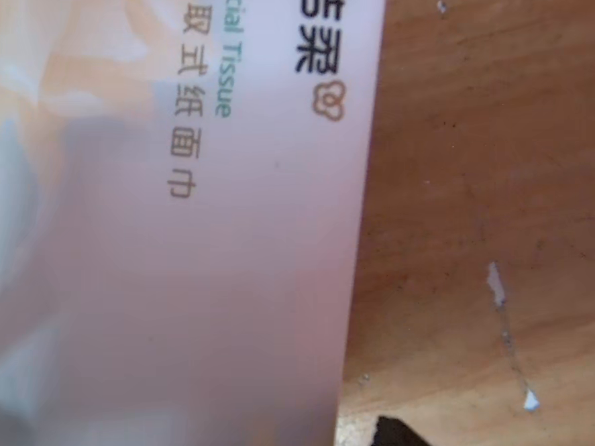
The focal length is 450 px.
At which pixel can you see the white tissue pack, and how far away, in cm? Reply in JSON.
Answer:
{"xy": [172, 215], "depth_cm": 9.3}

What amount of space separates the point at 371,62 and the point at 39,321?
0.090 metres

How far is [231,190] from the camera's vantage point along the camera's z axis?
96 millimetres

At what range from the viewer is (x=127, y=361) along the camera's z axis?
0.306 feet

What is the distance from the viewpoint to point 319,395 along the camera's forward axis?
10.3 centimetres

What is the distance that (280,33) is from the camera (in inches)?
3.82

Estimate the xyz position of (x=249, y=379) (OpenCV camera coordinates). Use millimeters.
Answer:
(-11, 31, 99)

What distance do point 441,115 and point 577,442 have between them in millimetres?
99

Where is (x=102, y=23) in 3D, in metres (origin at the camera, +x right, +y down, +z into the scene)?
(-0.042, -0.041, 0.089)

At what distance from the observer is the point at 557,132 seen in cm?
16.6

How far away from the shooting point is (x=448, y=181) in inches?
6.37

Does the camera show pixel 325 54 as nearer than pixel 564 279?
Yes

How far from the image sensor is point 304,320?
101 mm

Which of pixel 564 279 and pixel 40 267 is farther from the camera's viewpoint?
pixel 564 279

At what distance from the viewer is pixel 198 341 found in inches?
3.77

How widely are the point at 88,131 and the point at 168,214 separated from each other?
0.081 ft

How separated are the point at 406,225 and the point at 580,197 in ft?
0.162
